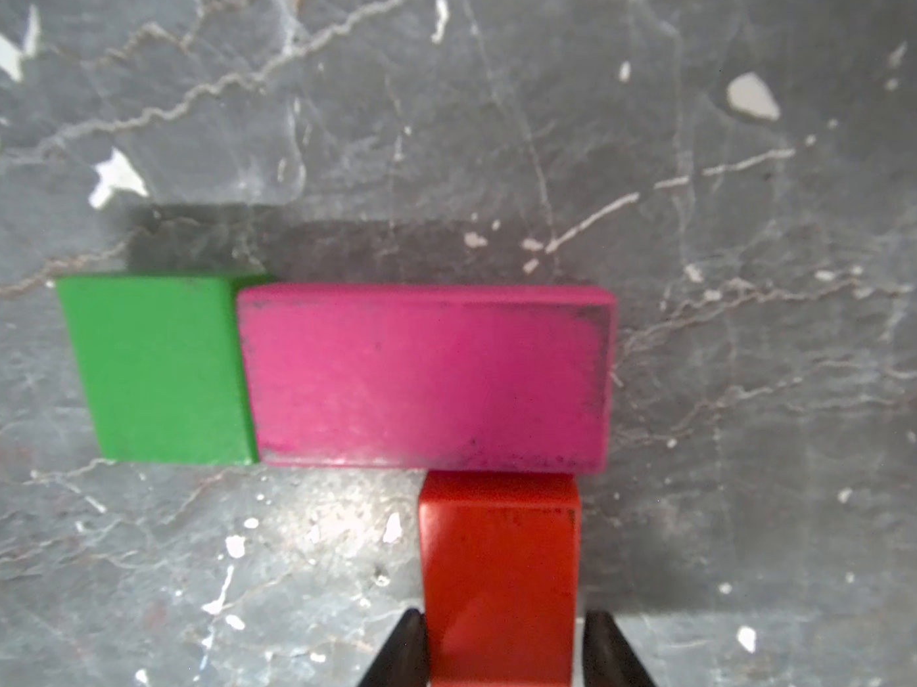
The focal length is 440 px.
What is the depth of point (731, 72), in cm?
7.2
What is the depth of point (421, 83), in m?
0.074
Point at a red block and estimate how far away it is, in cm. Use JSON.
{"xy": [497, 519], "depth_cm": 7.4}
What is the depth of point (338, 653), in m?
0.108
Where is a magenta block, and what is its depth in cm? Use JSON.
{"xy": [418, 377], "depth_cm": 7.2}
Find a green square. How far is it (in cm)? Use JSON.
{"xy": [155, 339], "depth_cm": 7.2}
